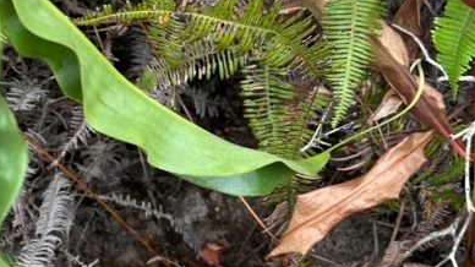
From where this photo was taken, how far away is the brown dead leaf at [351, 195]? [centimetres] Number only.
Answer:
55.9
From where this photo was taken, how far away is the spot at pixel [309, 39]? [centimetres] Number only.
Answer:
58.6
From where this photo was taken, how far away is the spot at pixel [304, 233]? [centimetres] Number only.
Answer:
56.3
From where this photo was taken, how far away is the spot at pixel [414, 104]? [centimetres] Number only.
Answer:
55.5
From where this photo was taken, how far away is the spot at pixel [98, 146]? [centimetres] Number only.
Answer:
64.4
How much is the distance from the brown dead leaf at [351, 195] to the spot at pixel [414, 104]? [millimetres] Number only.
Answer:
56
